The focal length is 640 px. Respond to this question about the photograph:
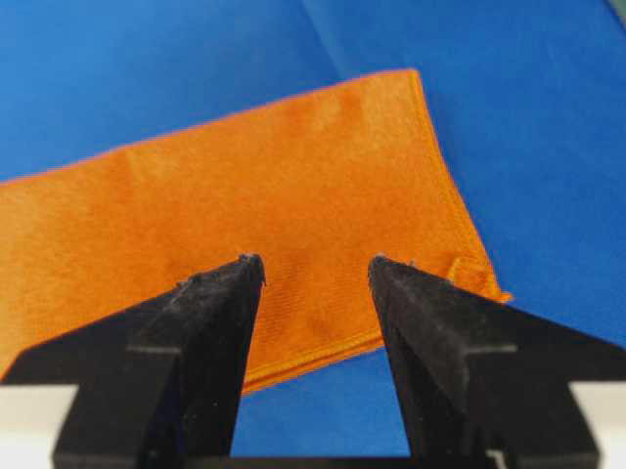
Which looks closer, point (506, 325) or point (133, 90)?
point (506, 325)

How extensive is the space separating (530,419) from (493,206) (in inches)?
9.94

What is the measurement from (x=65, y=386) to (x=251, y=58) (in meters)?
0.296

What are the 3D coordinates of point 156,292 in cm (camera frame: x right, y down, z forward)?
(-7.3, 2.3, 30.1)

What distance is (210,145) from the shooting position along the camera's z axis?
0.329 m

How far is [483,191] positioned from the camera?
0.325 metres

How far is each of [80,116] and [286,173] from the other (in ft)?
0.379

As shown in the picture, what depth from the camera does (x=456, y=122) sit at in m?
0.340

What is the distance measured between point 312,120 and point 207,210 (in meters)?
0.072

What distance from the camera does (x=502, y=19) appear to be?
0.365 m

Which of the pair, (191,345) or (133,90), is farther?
(133,90)

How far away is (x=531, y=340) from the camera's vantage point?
0.099 metres

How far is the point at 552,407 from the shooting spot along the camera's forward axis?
0.080 metres

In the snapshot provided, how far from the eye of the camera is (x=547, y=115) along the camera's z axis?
0.342 metres

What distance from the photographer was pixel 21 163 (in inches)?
12.91

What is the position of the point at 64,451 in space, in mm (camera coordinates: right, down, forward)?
(-30, 26, 78)

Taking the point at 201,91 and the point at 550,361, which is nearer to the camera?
the point at 550,361

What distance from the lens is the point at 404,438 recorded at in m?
0.282

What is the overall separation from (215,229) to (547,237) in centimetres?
16.5

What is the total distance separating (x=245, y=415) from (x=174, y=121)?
158mm

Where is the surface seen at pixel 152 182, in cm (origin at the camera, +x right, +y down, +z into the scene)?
(-7.9, -3.1, 32.1)
